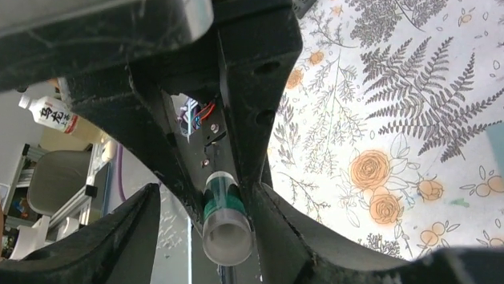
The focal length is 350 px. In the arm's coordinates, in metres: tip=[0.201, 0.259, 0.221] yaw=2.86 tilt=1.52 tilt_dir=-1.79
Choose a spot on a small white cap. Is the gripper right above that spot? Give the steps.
Small white cap: pixel (226, 234)
Where the gripper would land: (205, 188)
Gap right in the image ≈ 0.007 m
Gap up in the image ≈ -0.022 m
Image right, in the arm's axes = (cos(yaw), sin(yaw)) = (cos(2.86), sin(2.86)) = (-0.961, 0.278)
Image up, in the arm's axes = (-sin(yaw), cos(yaw)) = (-0.278, -0.961)
Move = gap right · image right + gap up · image up = 0.007 · (-0.961, 0.278) + (-0.022) · (-0.278, -0.961) = (-0.001, 0.023) m
New position = tip + move = (0.201, 0.259) + (-0.001, 0.023) = (0.200, 0.282) m
Distance to move = √((-0.001)² + 0.023²) = 0.023 m
Lined up (within 0.02 m)? 0.023 ≥ 0.02, so no
